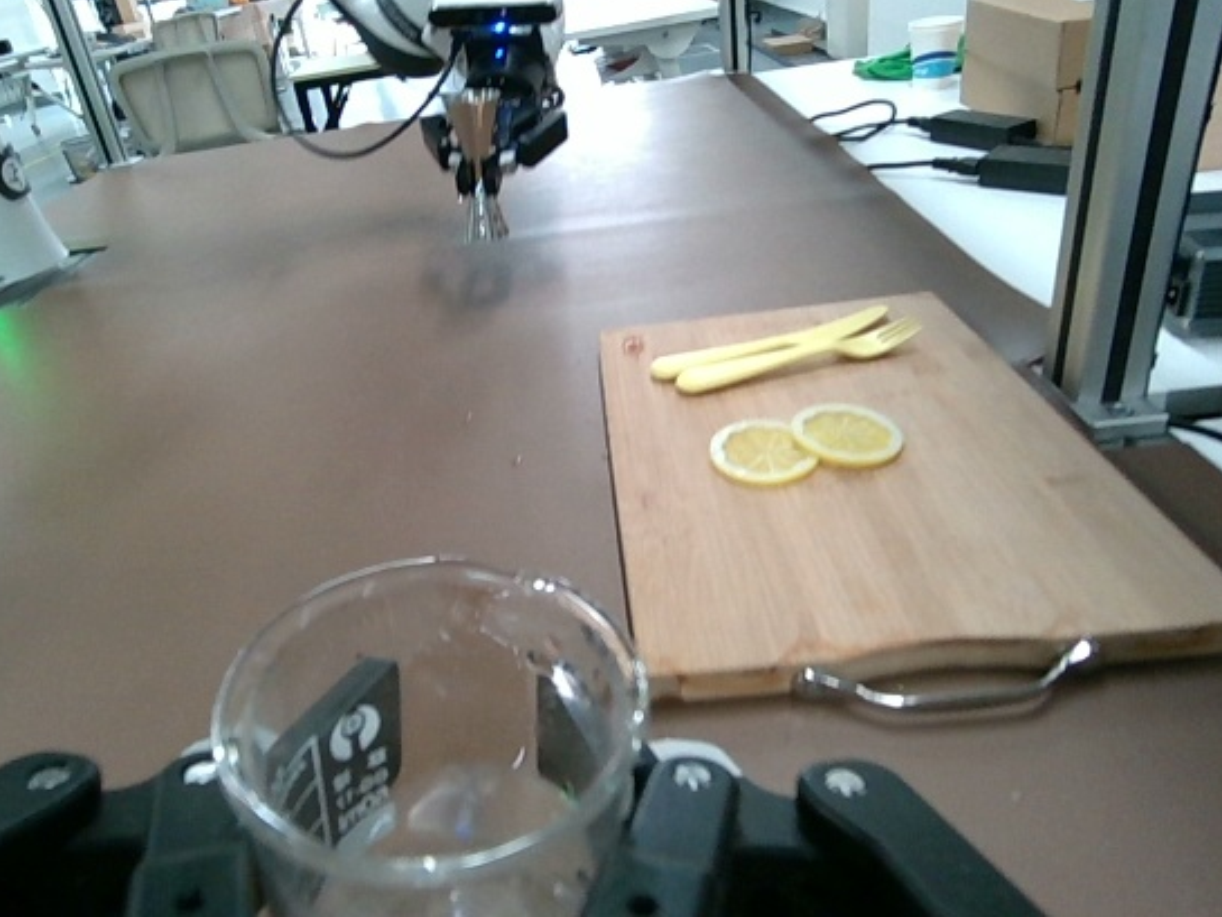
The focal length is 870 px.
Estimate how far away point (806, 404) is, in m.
0.505
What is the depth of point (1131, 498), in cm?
39.6
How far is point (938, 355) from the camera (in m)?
0.534
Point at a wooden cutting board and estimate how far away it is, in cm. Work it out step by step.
Pixel: (998, 545)
Edges: (617, 514), (1113, 469)
Apparent span = √((1113 − 617)² + (514 − 469)²) = 498 px
Actual span ≈ 23.9 cm
Distance = focal length × actual span ÷ apparent span = 870 × 23.9 ÷ 498 = 41.8 cm
